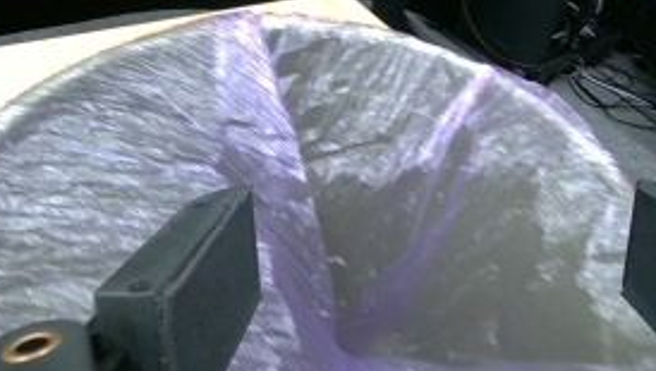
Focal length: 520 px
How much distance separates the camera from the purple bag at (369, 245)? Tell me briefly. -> The distance between the lens and the purple bag at (369, 245) is 22 cm.
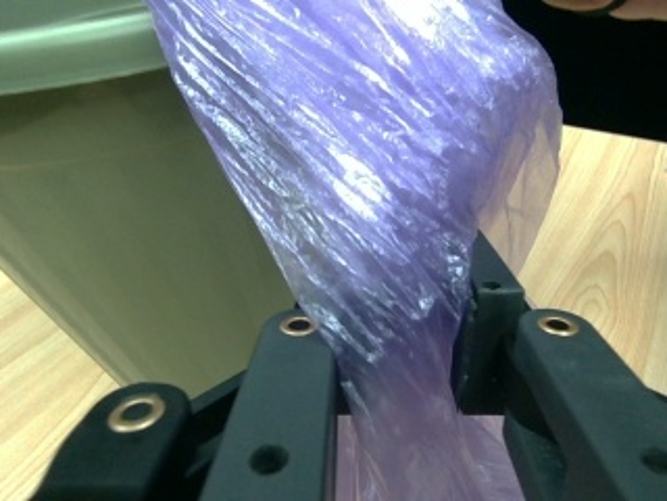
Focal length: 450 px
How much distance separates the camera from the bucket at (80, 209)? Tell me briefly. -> The distance between the lens and the bucket at (80, 209) is 13 cm.
